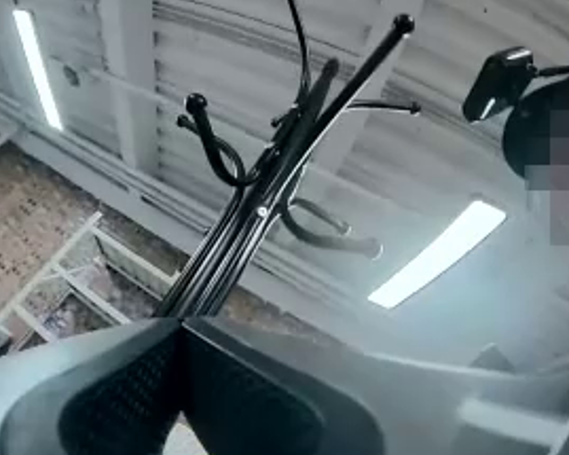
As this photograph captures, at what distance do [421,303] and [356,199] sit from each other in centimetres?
122.9

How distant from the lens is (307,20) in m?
1.643

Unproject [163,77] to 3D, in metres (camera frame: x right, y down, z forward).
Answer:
(-0.939, -1.229, 2.281)

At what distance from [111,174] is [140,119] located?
979 millimetres

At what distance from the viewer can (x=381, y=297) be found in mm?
2377

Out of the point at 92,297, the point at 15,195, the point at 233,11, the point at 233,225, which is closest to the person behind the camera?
the point at 233,225

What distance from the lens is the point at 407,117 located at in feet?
6.372

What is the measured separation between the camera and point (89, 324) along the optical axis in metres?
2.506

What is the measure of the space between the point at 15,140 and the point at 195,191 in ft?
8.396

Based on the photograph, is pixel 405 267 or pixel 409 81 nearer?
pixel 409 81

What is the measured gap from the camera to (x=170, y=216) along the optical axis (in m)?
3.267

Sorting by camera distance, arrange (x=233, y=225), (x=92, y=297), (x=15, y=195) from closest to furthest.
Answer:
(x=233, y=225)
(x=92, y=297)
(x=15, y=195)

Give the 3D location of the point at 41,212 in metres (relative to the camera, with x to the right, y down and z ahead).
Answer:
(-2.559, -0.061, 2.765)

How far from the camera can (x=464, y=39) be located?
1.478 metres

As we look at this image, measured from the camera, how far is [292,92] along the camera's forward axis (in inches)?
81.01

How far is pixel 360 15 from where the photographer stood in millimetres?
1544

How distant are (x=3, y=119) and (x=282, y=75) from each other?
3904 mm

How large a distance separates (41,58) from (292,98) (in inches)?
77.59

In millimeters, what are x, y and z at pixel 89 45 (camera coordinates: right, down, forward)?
(-1684, -1637, 2185)

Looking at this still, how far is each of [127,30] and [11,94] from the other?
2.916 meters

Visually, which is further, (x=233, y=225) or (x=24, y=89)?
(x=24, y=89)

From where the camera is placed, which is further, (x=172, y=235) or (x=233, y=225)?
(x=172, y=235)

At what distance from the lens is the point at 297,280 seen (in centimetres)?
303.1
